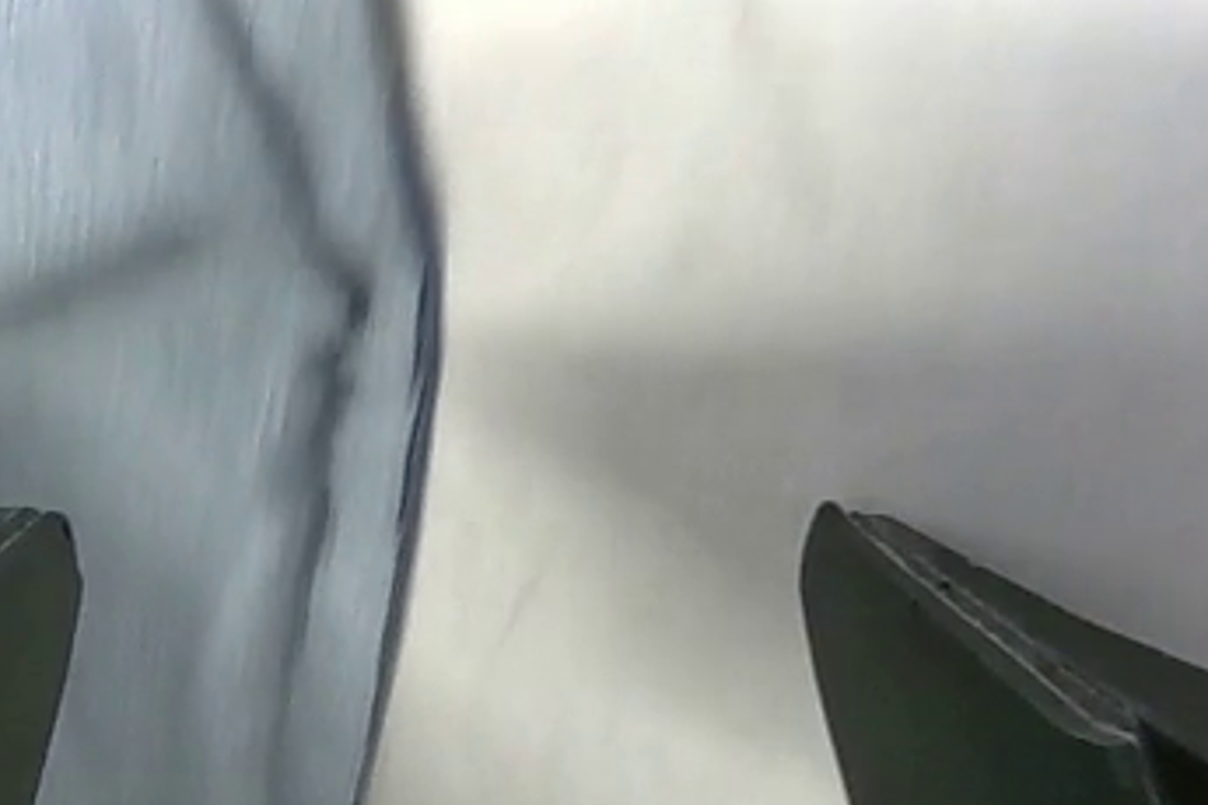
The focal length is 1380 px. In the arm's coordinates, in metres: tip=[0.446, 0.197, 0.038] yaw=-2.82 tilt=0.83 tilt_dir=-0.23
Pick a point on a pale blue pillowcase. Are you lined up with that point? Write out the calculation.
Pale blue pillowcase: pixel (131, 390)
Spot straight below the gripper: (578, 425)
Offset right in the image ≈ -0.083 m
Offset up in the image ≈ -0.023 m (measured in the arm's xy plane; from this camera angle, the point appears above the landing spot)
Image right, in the arm's axes = (cos(yaw), sin(yaw)) = (cos(-2.82), sin(-2.82)) = (-0.949, -0.316)
Image up, in the arm's axes = (-sin(yaw), cos(yaw)) = (0.316, -0.949)
Move = offset right × image right + offset up × image up = -0.083 × (-0.949, -0.316) + (-0.023) × (0.316, -0.949) = (0.071, 0.048) m
New position = tip + move = (0.446, 0.197) + (0.071, 0.048) = (0.517, 0.245) m
Distance to move = √(0.071² + 0.048²) = 0.086 m
Lined up (within 0.02 m)? 0.086 ≥ 0.02, so no
